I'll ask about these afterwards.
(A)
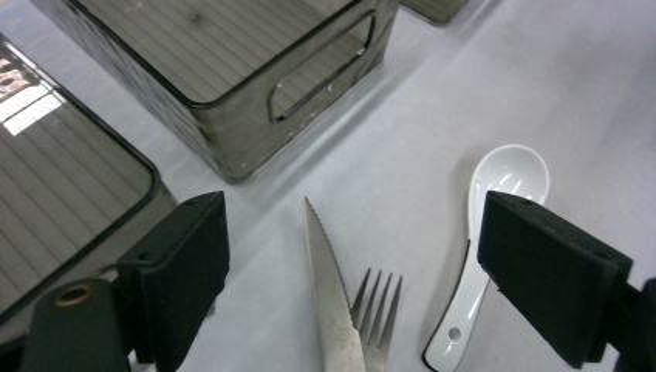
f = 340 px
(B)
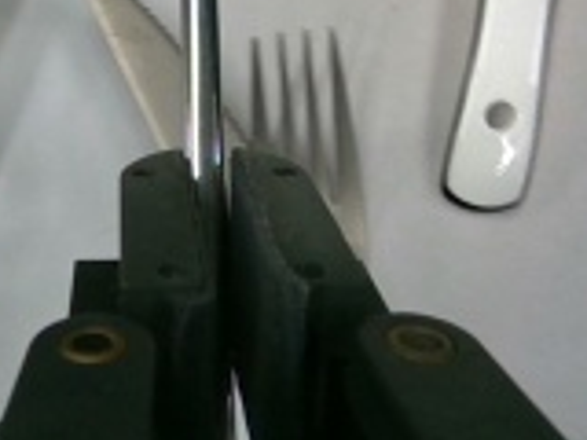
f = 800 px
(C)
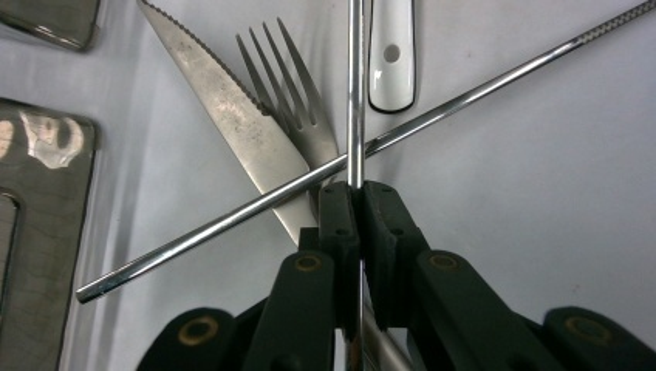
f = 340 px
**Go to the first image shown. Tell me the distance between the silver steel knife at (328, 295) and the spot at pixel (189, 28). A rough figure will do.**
It's about 219 mm.

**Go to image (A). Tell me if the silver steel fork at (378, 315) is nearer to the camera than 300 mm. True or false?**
True

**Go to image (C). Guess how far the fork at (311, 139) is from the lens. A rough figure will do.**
Approximately 136 mm.

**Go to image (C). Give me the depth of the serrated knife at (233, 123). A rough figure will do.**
It's 128 mm away.

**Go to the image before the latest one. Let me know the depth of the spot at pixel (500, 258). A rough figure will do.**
About 186 mm from the camera.

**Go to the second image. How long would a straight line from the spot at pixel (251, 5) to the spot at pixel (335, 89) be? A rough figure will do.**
Around 29 mm.

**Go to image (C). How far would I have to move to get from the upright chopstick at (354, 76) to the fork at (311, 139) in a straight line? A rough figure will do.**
Around 41 mm.

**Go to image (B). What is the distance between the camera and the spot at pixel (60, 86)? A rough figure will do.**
That's 191 mm.

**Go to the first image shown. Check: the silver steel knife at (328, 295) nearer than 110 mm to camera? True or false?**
False

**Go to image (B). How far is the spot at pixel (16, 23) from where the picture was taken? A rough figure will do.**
Depth: 192 mm.

